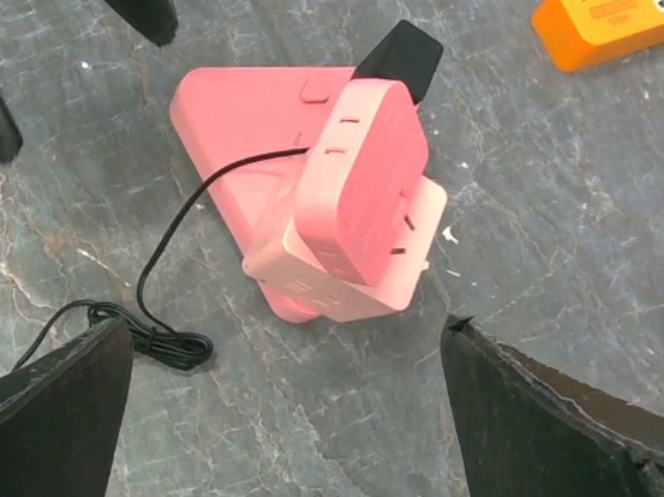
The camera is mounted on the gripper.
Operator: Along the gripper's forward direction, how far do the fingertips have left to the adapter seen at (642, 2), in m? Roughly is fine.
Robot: I'd say 0.28 m.
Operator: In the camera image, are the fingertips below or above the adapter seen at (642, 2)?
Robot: The fingertips appear below the adapter seen at (642, 2) in the camera image.
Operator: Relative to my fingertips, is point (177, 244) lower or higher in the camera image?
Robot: Point (177, 244) is higher in the camera image.
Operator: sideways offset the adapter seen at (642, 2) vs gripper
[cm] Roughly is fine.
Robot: 22 cm right, approximately.
